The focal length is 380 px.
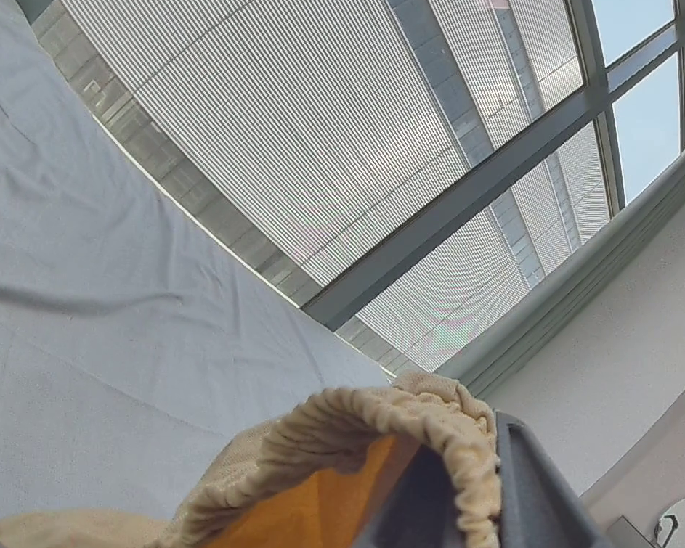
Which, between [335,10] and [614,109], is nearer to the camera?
[335,10]

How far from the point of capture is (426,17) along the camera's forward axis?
1.08 m

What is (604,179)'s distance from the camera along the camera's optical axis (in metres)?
1.72

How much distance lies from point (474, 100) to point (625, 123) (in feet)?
3.40

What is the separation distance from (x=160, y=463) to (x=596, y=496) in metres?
2.33

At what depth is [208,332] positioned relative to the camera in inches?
31.33

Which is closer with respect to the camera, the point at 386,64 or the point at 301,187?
the point at 386,64

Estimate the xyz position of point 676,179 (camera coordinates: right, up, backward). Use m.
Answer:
(2.029, 0.553, -1.656)

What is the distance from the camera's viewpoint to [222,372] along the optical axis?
0.75 m

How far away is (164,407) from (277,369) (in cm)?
40.6

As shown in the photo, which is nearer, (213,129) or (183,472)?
(183,472)

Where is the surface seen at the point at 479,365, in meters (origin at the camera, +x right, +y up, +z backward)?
(0.675, -0.487, -1.842)

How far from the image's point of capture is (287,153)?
1.23 metres

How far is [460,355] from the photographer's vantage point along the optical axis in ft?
6.13

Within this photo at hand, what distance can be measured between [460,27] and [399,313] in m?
1.20

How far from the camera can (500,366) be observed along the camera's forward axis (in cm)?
191.2

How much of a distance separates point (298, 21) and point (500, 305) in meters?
1.65

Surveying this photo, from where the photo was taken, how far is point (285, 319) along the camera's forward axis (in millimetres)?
1207

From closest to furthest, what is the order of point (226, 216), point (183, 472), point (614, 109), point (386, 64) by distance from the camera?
point (183, 472), point (386, 64), point (226, 216), point (614, 109)

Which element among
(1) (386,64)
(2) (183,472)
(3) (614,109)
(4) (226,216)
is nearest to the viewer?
(2) (183,472)

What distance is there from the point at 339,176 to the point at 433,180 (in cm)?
39.8

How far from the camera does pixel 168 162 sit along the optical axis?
1125mm

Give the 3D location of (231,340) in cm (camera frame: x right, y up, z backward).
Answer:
(-24.6, -14.5, -85.8)
